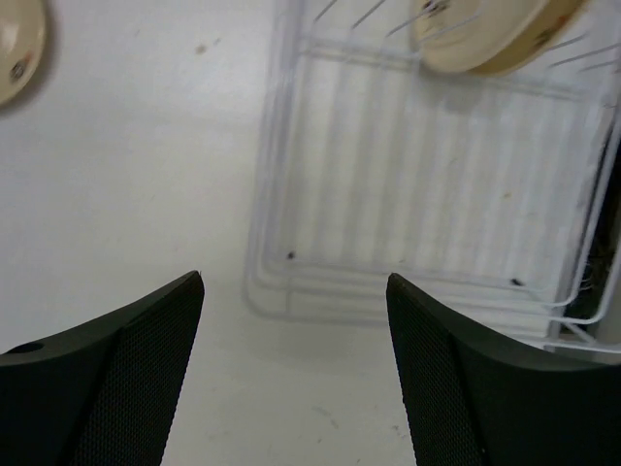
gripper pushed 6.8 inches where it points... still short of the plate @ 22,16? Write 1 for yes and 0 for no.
1
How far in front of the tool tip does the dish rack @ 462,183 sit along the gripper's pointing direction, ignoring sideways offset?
roughly 7.7 inches
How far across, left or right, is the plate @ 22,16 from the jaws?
left 9.1 inches
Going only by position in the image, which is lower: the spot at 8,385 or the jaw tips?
the spot at 8,385
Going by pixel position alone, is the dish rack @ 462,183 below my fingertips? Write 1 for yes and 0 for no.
0
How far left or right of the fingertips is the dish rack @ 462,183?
right 6.0 inches
